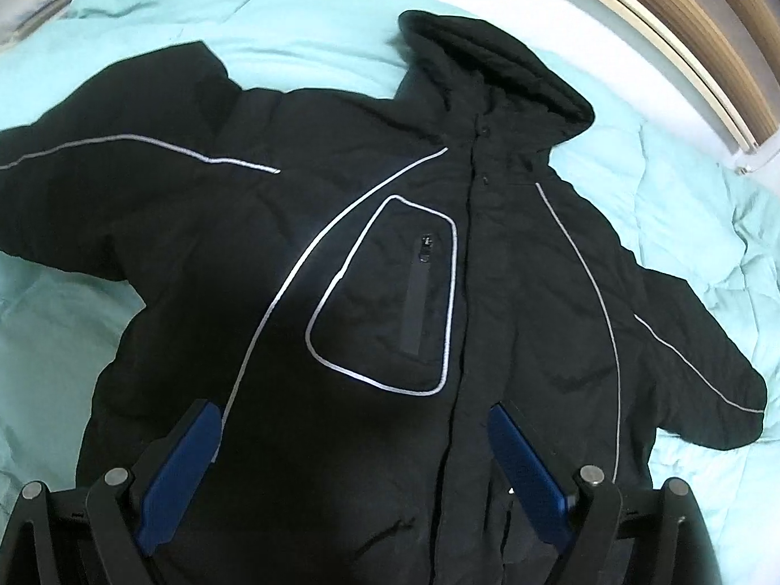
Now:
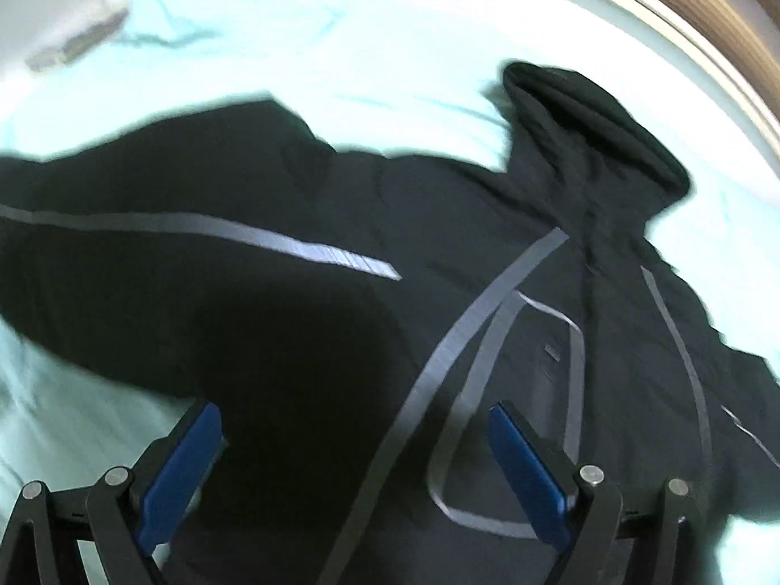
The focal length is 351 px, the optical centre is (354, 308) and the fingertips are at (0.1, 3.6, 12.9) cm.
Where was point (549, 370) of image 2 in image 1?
[429, 260]
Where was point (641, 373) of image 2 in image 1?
[532, 271]
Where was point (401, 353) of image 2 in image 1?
[283, 238]
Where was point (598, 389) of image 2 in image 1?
[481, 279]
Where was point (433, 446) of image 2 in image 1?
[310, 320]
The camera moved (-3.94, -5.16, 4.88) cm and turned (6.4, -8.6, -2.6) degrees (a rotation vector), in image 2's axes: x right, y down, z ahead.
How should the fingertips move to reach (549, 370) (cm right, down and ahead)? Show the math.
In image 1: (429, 260)
Lens distortion: too large to triangulate
Estimated depth ≈ 22.2 cm
Right of the camera ≈ 14.1 cm
Down from the camera ≈ 4.5 cm
Offset = (right, down, depth) - fingertips = (14.1, 4.5, 22.2) - (0.1, 3.6, 12.9) = (14.0, 0.9, 9.3) cm
Between the fingers? no
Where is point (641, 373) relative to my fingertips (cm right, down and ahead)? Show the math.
In image 1: (532, 271)
Lens distortion: too large to triangulate
Estimated depth ≈ 22.4 cm
Right of the camera ≈ 25.0 cm
Down from the camera ≈ 5.7 cm
Offset = (right, down, depth) - fingertips = (25.0, 5.7, 22.4) - (0.1, 3.6, 12.9) = (24.9, 2.1, 9.5) cm
Between the fingers? no
